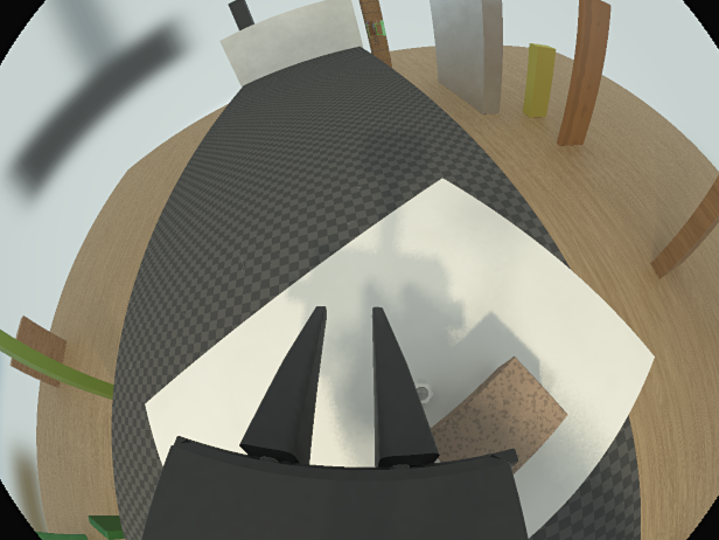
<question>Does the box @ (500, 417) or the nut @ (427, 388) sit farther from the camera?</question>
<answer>The nut.</answer>
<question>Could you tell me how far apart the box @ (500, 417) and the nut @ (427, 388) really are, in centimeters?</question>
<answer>5.1 centimetres.</answer>
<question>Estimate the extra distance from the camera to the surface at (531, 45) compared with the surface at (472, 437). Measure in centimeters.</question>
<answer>88.2 centimetres.</answer>
